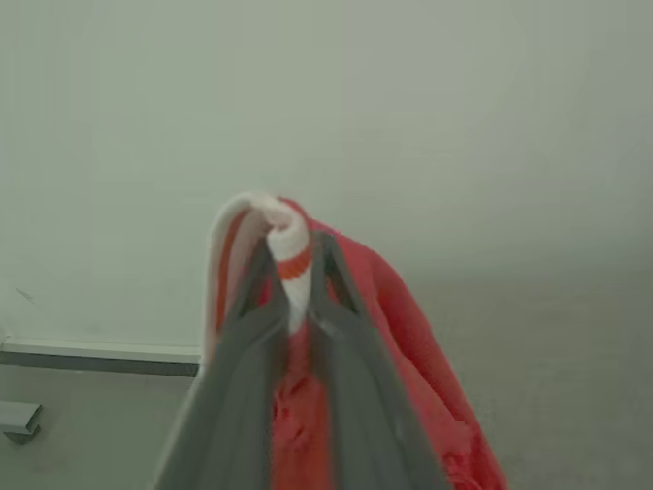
Input: How far does the spot at 37,232 lie from the point of view of this shot?
Output: 62.4 centimetres
Input: Which is farther out, the spot at 198,269 or the spot at 175,83?
Output: the spot at 198,269
Input: The spot at 169,381 is how far from the spot at 152,159?
Output: 39.9 centimetres
Input: Could you work out the distance between the spot at 37,232 and the spot at 175,83?
Output: 32.7 centimetres
